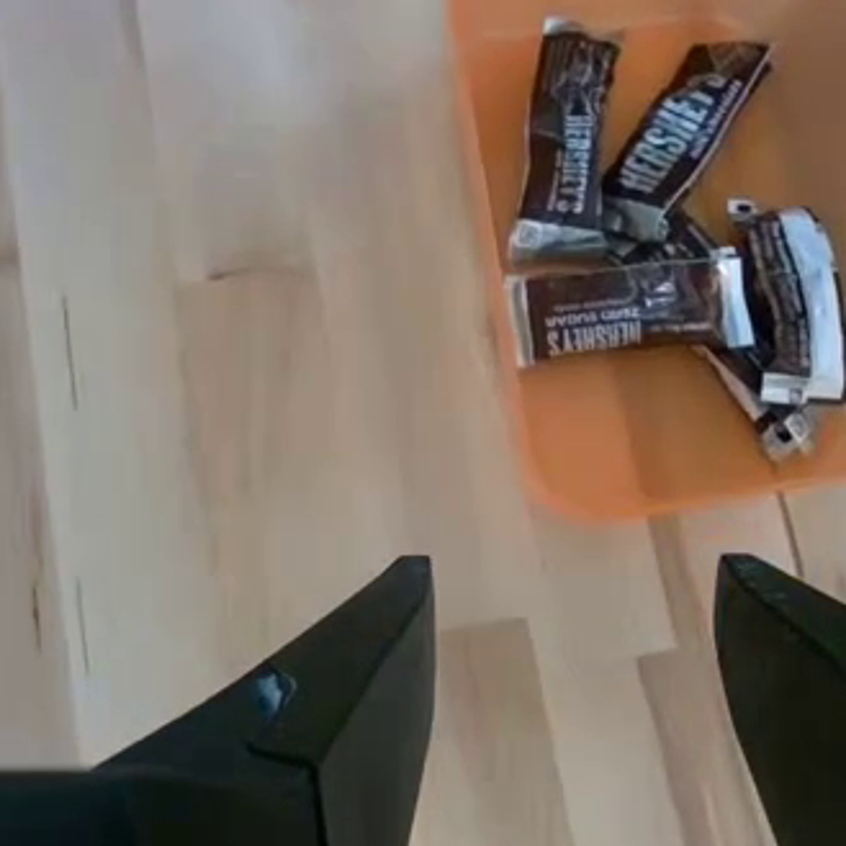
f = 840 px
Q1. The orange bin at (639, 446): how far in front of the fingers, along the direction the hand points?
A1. Approx. 0.156 meters

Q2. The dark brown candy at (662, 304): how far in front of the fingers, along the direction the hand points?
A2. Approx. 0.159 meters

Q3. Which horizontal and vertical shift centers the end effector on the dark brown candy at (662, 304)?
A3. 0.032 meters to the right, 0.010 meters up

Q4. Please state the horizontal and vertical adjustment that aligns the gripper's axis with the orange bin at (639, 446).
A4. 0.027 meters to the right, 0.035 meters down

